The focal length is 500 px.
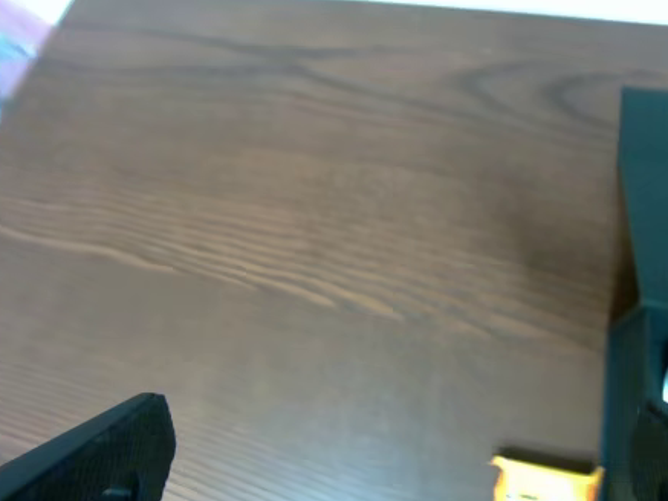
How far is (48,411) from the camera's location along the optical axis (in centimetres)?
46.6

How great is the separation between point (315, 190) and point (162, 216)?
156 millimetres

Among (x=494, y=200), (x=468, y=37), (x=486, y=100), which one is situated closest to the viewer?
(x=494, y=200)

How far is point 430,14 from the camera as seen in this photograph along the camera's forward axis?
533 mm

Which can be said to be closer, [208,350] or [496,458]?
[496,458]

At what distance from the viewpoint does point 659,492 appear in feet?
0.26

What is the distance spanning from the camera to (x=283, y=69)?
0.55 m

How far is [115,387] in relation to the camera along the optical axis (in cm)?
45.9

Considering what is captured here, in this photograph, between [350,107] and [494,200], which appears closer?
[494,200]

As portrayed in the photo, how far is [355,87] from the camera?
0.52m

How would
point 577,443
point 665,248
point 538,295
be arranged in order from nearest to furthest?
point 665,248, point 577,443, point 538,295

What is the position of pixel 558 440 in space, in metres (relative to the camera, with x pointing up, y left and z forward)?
(-0.144, -0.169, 0.355)

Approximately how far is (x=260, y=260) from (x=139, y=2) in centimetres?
40.0

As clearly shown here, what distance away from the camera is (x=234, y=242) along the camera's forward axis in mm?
484

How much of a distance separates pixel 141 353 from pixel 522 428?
331mm

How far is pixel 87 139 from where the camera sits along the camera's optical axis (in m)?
0.57

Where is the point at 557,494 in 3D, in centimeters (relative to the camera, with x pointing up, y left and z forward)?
(-16.6, -15.2, 32.1)

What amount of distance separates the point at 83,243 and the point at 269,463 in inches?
11.41

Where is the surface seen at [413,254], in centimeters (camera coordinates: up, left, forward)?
(-0.3, -7.1, 43.6)

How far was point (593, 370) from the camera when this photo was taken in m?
0.36

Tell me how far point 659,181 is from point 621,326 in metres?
0.15

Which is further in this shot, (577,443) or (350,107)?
(350,107)

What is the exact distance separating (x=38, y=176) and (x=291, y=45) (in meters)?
0.31
